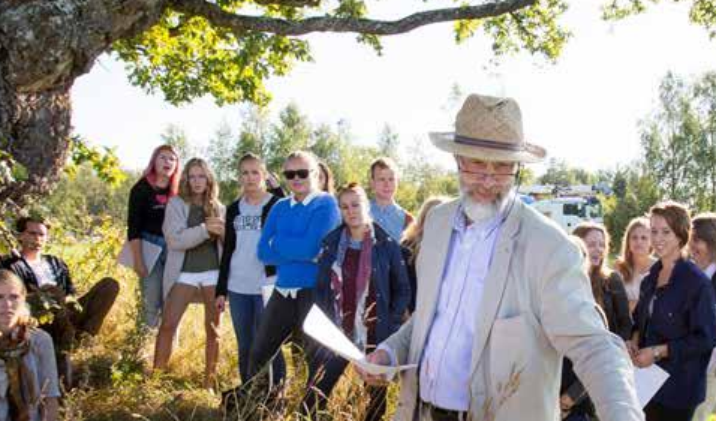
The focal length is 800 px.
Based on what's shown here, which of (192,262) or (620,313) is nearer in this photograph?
(620,313)

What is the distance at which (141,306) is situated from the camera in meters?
6.67

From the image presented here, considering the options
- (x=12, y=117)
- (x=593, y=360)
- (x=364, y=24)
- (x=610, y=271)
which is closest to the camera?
(x=593, y=360)

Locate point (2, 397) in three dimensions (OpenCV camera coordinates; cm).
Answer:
(-200, 105, 437)

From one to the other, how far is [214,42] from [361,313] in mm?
8322

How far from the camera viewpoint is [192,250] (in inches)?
266

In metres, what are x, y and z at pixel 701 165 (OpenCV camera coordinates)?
(20.51, -2.66, 48.77)

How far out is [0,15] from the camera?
20.4ft

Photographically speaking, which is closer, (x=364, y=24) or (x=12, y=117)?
(x=12, y=117)

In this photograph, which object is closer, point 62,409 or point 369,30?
point 62,409

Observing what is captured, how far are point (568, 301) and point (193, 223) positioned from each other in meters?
4.68

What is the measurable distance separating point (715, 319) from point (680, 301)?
0.65ft

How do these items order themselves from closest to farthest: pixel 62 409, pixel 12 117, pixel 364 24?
pixel 62 409 → pixel 12 117 → pixel 364 24

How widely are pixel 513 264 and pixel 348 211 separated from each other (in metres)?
2.67

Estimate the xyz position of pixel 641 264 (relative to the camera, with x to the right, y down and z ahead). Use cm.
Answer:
(206, 39, 588)

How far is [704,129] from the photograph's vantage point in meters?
49.0

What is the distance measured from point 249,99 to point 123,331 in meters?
5.89

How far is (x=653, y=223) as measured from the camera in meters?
4.82

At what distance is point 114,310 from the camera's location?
8.10 metres

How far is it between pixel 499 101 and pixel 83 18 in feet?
16.6

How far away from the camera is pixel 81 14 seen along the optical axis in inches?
268

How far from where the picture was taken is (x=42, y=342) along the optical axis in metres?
4.57

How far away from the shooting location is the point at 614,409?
2215 mm
